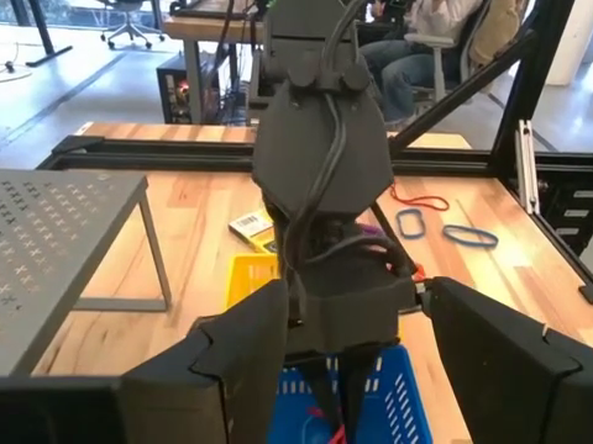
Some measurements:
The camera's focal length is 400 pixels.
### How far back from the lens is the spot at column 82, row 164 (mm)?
664

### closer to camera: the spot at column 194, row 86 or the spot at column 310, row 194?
spot at column 310, row 194

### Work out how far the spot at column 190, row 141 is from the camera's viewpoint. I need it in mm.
759

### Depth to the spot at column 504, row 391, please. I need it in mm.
68

